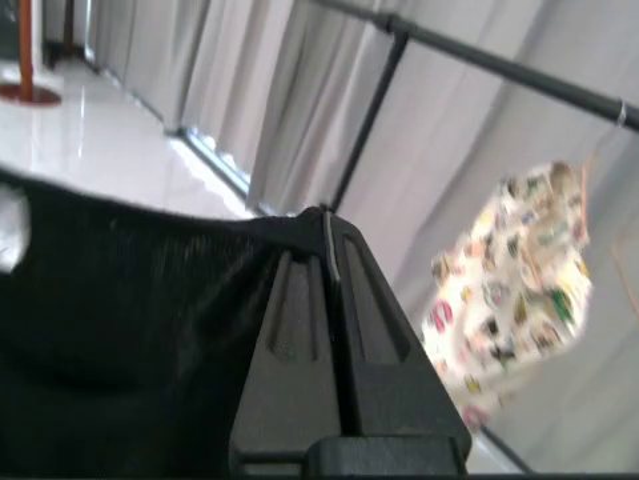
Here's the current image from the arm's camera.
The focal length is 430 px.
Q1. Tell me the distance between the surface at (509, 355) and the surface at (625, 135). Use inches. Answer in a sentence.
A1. The direct distance between the surface at (509, 355) and the surface at (625, 135) works out to 34.7 in.

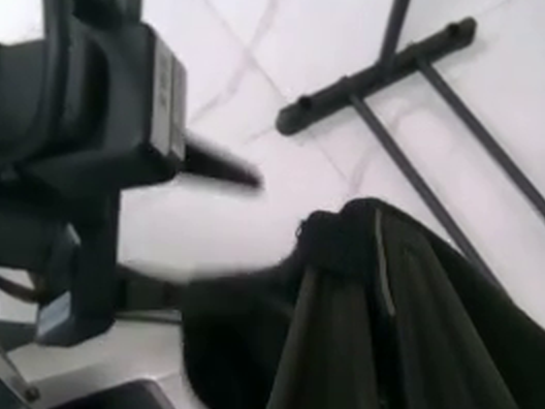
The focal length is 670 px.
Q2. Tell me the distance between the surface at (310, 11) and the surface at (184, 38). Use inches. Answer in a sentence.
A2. The direct distance between the surface at (310, 11) and the surface at (184, 38) works out to 9.0 in.

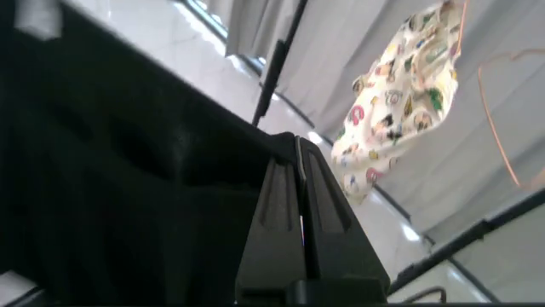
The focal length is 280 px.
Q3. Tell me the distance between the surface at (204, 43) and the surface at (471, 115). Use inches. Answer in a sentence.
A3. The direct distance between the surface at (204, 43) and the surface at (471, 115) works out to 72.8 in.

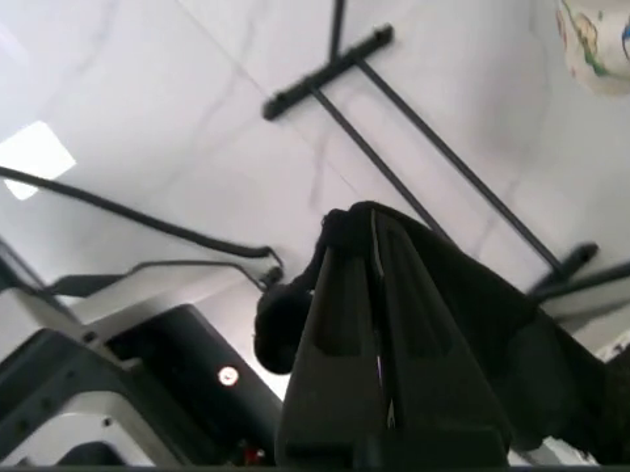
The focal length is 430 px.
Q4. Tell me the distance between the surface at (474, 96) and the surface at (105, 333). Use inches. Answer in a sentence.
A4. The direct distance between the surface at (474, 96) and the surface at (105, 333) works out to 38.6 in.

